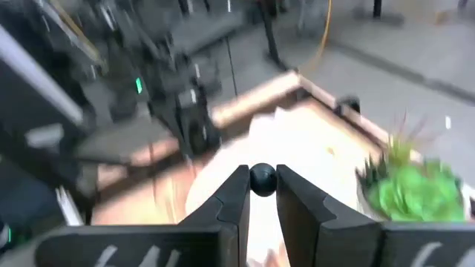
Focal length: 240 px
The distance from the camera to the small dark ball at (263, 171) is 0.10 m.
